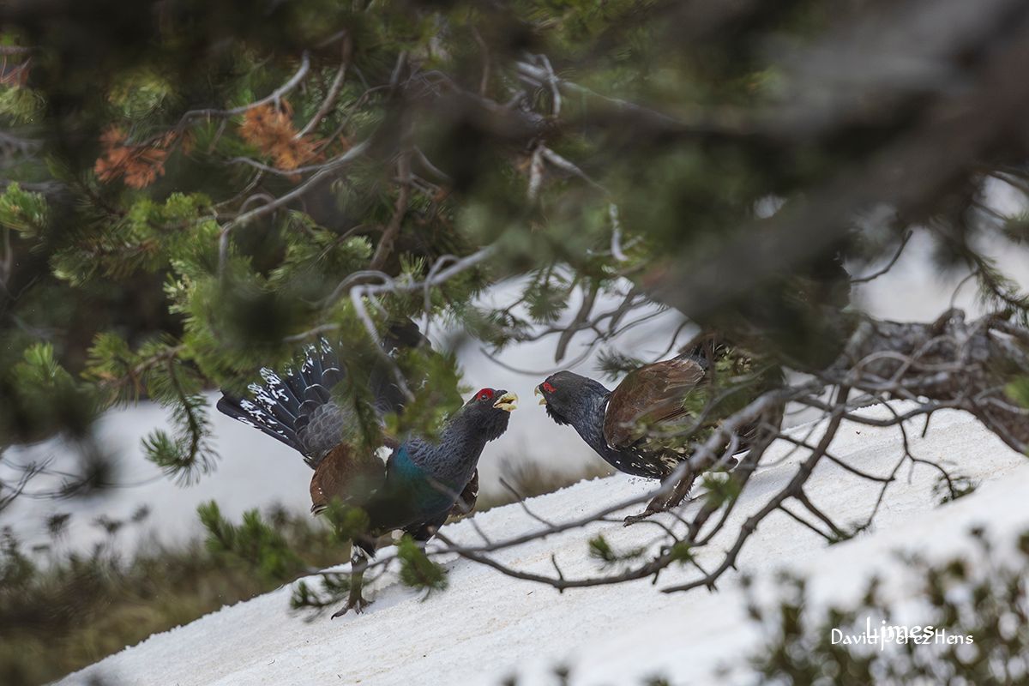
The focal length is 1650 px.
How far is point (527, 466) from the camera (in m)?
5.726
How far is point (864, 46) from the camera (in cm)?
211.2
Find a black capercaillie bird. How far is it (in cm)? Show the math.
Location: (360, 468)
Opposite edges: (225, 394), (475, 493)
Apparent span = sqrt((475 - 225)**2 + (493 - 394)**2) = 269 px
True span ~ 65.0 cm
Depth = focal length * true span / apparent span = 1650 * 65.0 / 269 = 398.7 cm
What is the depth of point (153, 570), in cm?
547.4
